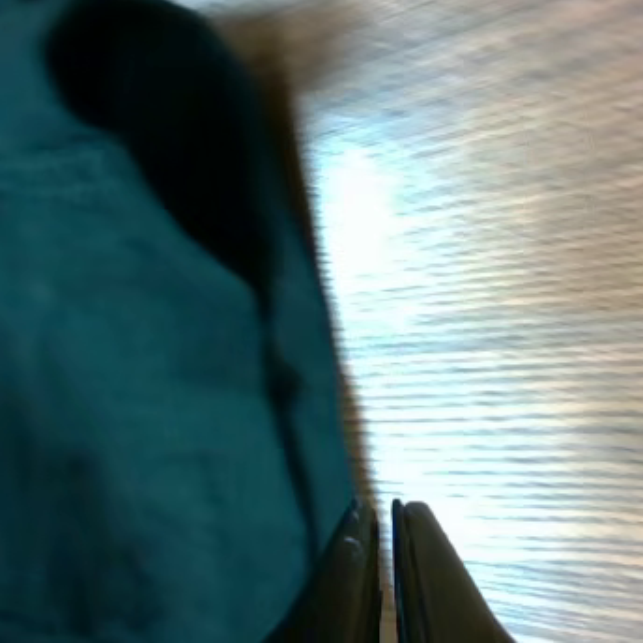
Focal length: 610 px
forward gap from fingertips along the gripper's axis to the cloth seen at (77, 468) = 3.0 in
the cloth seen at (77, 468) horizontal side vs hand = Left
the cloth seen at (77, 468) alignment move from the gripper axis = Left: 3.9 in, down: 2.0 in
